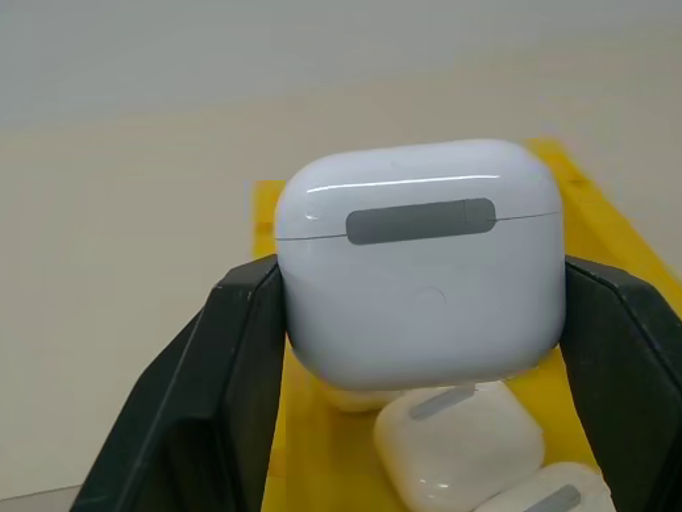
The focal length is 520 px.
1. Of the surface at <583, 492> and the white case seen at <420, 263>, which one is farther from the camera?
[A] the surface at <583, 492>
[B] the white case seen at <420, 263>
[A]
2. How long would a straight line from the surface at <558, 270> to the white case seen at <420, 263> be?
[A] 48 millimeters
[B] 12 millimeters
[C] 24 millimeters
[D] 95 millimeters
[C]
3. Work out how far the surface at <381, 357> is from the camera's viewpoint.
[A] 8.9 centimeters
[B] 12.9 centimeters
[A]
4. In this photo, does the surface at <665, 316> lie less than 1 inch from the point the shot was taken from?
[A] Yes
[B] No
[B]
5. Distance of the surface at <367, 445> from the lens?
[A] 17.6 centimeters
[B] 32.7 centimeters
[A]
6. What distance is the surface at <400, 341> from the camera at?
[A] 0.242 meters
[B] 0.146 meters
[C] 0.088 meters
[C]
